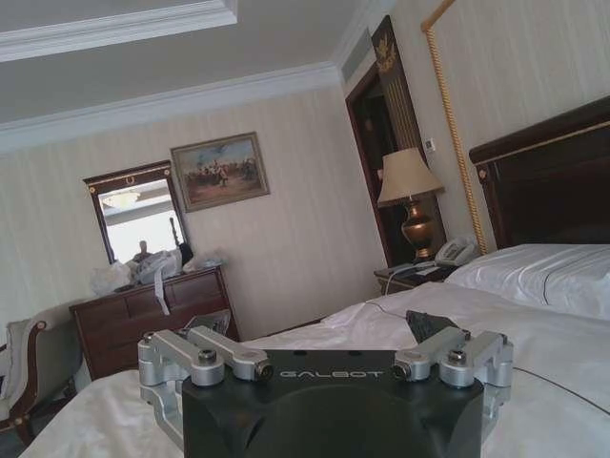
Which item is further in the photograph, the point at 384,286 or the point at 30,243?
the point at 30,243

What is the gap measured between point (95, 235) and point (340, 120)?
2.55m

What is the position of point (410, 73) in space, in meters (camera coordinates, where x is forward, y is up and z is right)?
(2.505, 1.071, 0.741)

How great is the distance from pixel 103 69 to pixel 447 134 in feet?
8.11

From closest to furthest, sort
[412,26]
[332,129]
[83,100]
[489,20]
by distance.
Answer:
[489,20] → [412,26] → [83,100] → [332,129]

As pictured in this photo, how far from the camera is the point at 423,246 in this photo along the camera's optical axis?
2.44 meters

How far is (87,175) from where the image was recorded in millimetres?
3324

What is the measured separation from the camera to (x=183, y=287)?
117.06 inches

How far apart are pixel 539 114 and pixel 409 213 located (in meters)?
1.00

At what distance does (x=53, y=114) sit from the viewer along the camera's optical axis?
3.21 meters

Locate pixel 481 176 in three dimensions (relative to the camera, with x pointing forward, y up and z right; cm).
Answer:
(195.2, 29.7, 95.3)

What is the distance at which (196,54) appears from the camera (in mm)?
2886

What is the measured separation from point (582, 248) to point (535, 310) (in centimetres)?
64.0

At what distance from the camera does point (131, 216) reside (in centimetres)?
333.6

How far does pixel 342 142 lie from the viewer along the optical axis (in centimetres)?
373.8

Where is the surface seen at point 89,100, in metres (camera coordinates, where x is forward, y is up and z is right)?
(3.144, 1.122, -1.800)

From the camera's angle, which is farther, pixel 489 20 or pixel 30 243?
pixel 30 243

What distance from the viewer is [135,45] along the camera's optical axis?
2529mm

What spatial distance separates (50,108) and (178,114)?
102.8 cm

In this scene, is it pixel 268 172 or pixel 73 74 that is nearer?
pixel 73 74

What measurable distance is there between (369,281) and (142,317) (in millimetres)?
2111

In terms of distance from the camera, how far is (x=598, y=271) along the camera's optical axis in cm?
112.6

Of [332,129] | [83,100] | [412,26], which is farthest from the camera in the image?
[332,129]
